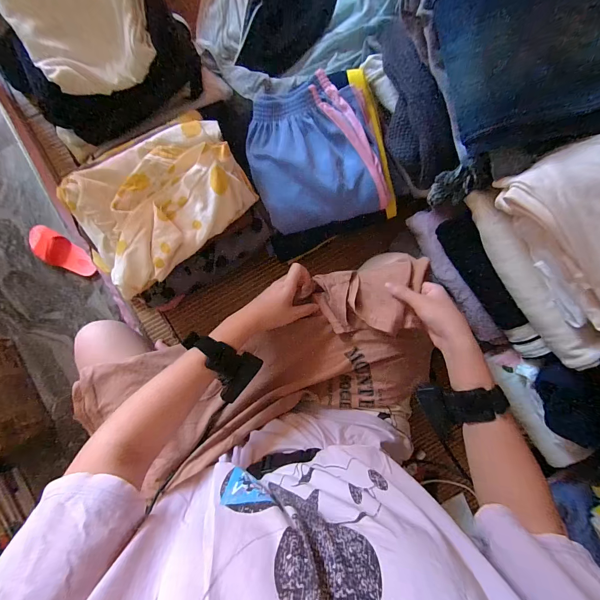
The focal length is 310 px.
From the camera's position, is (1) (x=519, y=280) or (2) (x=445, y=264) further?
(2) (x=445, y=264)

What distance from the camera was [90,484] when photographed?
243 millimetres

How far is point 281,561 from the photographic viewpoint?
8.07 inches

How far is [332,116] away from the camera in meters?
0.482

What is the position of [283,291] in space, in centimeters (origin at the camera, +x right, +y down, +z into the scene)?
(-2.4, -1.2, 44.1)

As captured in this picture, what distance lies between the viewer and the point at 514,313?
1.458ft

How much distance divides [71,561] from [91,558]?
1.2 centimetres

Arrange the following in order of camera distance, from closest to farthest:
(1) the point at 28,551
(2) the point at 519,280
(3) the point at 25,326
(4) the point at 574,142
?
(1) the point at 28,551, (4) the point at 574,142, (2) the point at 519,280, (3) the point at 25,326

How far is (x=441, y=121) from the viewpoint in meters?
0.428

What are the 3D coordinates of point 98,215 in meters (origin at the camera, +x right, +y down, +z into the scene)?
(-0.275, -0.115, 0.420)

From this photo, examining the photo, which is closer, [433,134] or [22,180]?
[433,134]

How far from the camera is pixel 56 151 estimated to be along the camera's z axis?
62.2 cm

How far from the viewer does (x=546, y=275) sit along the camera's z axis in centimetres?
38.3

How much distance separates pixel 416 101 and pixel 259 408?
51.7 cm

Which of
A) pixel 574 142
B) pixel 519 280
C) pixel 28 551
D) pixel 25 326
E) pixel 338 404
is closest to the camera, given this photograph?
pixel 28 551

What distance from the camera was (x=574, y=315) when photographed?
375 mm

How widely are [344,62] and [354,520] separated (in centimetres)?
73.0

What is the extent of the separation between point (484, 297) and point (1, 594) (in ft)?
1.871

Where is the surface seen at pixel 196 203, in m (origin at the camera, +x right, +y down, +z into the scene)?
(-0.151, -0.140, 0.448)

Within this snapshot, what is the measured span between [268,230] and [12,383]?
0.905 m

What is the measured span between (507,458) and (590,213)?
278 millimetres

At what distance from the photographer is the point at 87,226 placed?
43.5 cm
